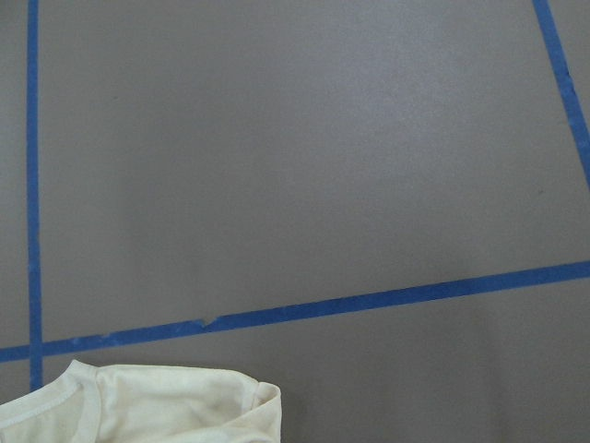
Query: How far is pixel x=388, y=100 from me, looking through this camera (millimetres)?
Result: 303 mm
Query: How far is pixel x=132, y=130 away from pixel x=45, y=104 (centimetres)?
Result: 8.5 cm
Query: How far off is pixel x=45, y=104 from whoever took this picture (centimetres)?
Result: 35.0 cm
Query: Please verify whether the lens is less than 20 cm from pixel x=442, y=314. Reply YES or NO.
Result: NO
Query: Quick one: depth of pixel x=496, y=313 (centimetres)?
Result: 26.4 cm
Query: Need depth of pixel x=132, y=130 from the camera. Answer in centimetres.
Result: 33.1 cm
